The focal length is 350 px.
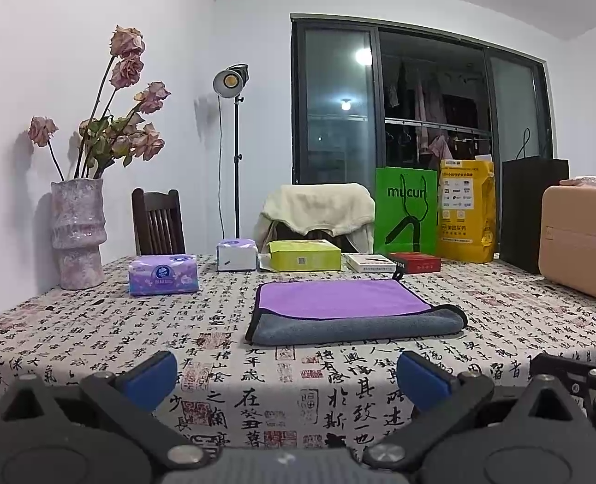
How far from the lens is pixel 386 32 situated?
95.68 inches

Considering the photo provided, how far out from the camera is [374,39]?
2370mm

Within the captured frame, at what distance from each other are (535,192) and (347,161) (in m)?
1.847

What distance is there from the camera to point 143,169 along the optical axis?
125.2 centimetres

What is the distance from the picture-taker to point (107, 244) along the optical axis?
98.1cm

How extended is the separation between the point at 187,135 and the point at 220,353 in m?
1.723

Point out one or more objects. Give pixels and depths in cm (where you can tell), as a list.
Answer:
- towel (348, 307): 55.1 cm
- tan case (593, 243)
- table (59, 330): 42.3 cm
- green box (304, 254): 84.6 cm

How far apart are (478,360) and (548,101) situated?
3320 mm

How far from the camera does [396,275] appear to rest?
29.44 inches

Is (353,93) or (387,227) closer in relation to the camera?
(387,227)

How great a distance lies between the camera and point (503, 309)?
52.2 cm

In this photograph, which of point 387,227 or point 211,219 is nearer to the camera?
point 387,227

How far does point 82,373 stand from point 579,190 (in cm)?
94.3

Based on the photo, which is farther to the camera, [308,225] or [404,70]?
[404,70]

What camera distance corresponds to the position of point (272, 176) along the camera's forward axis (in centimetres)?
236.7

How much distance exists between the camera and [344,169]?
256.5 cm

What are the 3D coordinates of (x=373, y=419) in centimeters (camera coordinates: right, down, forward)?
(8.2, 18.8, 32.7)

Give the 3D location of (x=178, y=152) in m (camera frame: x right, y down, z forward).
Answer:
(-0.622, -0.475, 1.695)
